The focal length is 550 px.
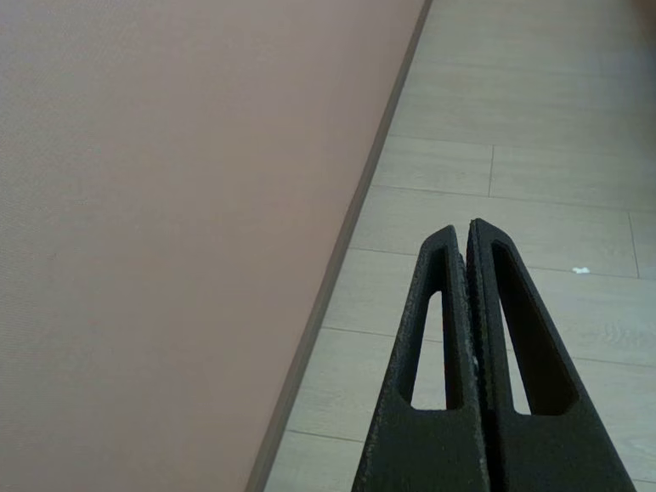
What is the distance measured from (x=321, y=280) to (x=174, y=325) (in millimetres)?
463

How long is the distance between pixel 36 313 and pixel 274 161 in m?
0.398

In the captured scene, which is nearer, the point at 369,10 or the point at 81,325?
the point at 81,325

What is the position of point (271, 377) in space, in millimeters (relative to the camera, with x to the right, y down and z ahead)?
(-73, 179, 764)

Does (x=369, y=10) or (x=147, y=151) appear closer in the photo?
(x=147, y=151)

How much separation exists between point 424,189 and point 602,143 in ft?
1.491

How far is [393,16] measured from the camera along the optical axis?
131.2cm

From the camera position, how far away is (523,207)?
110.8 cm

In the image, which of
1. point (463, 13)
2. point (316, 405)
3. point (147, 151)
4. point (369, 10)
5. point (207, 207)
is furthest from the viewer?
point (463, 13)

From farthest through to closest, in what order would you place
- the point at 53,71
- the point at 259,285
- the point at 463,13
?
the point at 463,13
the point at 259,285
the point at 53,71

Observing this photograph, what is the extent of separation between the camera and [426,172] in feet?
4.017

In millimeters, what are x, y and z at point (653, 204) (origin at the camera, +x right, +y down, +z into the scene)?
(678, -89, 1068)

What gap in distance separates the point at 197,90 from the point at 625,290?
79.5 centimetres

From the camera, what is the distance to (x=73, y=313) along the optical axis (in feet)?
1.267

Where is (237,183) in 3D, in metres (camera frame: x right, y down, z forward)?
(-0.093, -0.066, 0.616)

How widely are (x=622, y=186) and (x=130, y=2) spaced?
3.419ft

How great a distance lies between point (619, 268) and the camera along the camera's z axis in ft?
3.152

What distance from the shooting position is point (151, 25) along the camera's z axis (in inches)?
17.45

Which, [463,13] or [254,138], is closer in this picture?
[254,138]

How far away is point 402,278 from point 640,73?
99.4 cm

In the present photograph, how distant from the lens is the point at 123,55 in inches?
16.38

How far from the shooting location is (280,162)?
0.729 metres

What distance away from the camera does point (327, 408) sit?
85.0cm
